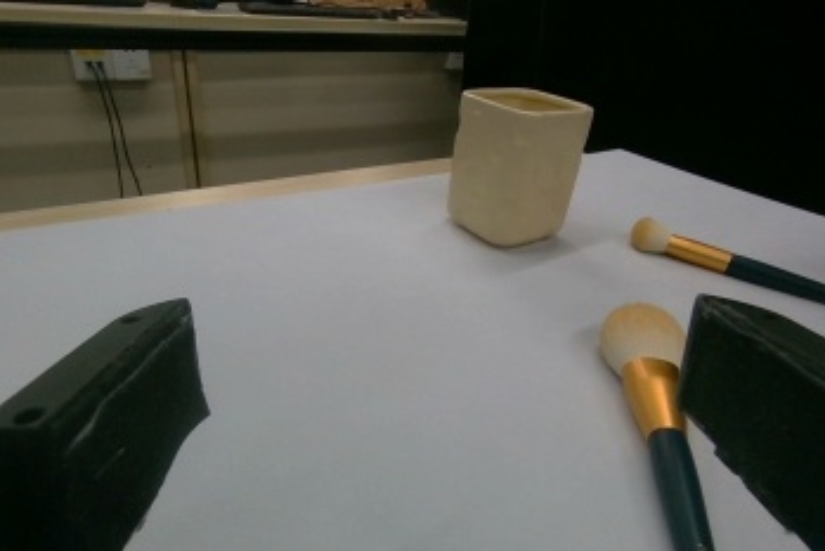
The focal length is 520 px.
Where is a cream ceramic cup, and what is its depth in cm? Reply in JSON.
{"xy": [525, 126], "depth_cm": 35.6}
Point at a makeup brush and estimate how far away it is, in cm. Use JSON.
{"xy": [644, 336], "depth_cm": 27.0}
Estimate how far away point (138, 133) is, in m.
1.36
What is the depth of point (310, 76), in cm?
157.2
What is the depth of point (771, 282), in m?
0.39
